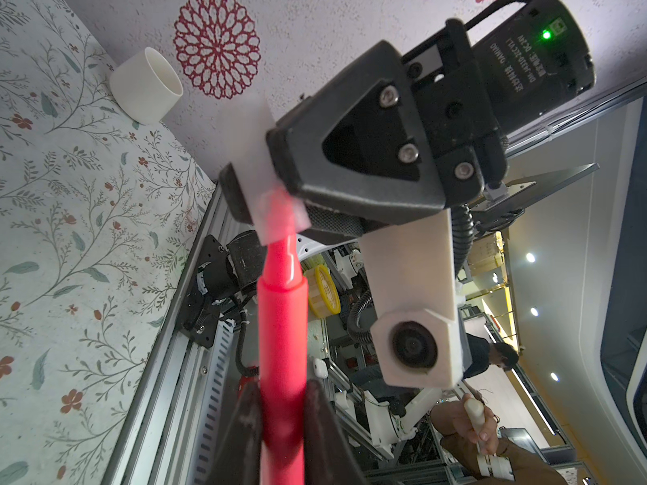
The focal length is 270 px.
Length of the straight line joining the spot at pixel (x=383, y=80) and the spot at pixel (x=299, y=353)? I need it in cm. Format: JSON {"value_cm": 9.6}
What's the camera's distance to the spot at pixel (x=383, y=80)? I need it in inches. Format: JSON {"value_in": 4.1}
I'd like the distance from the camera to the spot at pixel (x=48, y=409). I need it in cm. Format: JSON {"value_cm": 20.3}
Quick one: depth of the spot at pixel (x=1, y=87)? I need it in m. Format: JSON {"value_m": 0.255}
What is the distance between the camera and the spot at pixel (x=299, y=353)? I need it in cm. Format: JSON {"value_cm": 8.7}
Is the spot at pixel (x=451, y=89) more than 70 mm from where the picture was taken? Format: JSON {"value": true}
